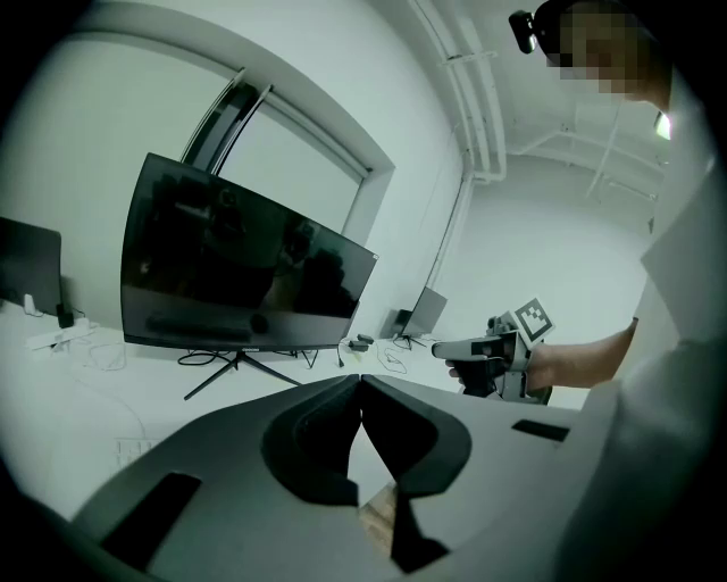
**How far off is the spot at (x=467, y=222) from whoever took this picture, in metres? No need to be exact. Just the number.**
1.76

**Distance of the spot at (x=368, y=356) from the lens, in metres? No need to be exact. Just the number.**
0.85

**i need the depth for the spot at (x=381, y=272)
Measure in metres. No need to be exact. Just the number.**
1.04

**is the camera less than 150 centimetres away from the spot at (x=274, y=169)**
yes

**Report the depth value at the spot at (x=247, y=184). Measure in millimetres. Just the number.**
562

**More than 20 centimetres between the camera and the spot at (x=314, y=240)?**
yes

